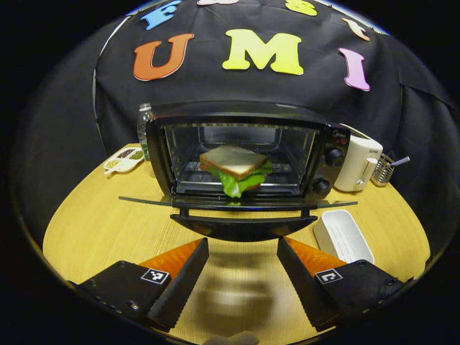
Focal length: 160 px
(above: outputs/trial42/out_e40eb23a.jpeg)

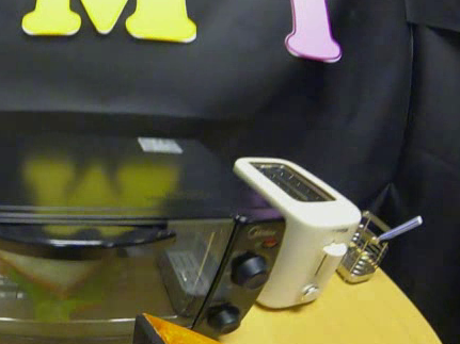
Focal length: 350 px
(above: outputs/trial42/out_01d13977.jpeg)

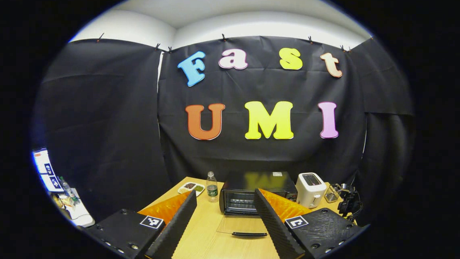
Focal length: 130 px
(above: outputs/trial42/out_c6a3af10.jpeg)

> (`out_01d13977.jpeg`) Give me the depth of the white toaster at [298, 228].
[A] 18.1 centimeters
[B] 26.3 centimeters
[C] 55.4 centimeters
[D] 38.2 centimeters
[D] 38.2 centimeters
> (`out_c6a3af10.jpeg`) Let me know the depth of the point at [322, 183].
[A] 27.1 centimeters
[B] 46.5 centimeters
[B] 46.5 centimeters
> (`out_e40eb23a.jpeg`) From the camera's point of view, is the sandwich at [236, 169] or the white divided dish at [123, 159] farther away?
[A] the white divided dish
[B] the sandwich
[A] the white divided dish
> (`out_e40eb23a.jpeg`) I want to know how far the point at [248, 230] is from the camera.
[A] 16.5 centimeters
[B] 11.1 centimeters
[B] 11.1 centimeters
